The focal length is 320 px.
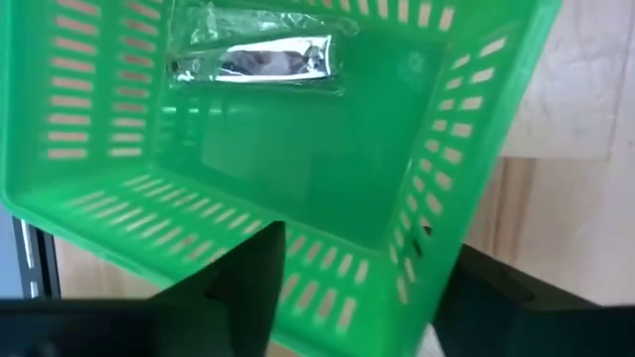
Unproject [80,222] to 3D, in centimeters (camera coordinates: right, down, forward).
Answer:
(-9.0, 1.6, 12.1)

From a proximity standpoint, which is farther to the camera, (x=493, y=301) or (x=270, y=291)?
(x=270, y=291)

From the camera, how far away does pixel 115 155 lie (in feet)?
0.489

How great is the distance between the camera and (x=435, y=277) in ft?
0.259

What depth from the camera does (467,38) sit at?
0.336 ft

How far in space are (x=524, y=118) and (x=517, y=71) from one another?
6.4 centimetres

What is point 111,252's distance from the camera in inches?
4.37

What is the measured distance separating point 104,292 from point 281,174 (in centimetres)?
14.2

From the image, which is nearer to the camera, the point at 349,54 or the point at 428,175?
the point at 428,175

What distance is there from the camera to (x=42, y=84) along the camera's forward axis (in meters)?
0.118

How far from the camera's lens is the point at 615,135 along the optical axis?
107mm

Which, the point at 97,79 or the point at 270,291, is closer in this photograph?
the point at 270,291

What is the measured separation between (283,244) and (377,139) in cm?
5.8

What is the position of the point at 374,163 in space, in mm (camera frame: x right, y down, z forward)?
(23, -7, 131)

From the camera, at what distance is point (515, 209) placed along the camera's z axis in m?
0.120

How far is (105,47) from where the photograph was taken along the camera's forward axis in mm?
131

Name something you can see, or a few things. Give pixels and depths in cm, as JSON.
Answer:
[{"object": "silvery tube", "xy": [252, 59], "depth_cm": 13.7}]

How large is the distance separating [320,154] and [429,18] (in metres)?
0.065
